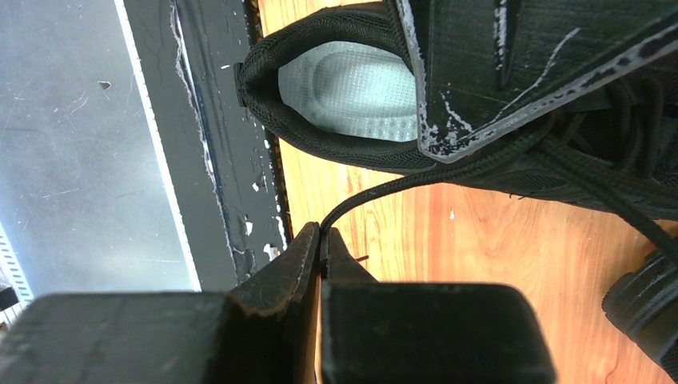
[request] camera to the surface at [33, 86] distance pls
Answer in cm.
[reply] 36.8 cm
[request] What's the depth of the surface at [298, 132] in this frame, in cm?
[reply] 17.2 cm
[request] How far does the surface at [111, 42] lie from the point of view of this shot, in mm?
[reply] 313 mm
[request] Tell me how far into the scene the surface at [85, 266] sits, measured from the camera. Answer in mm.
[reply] 447 mm
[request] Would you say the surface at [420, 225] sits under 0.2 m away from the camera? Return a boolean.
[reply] False
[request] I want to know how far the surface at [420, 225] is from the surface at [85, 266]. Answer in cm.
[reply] 44.0 cm
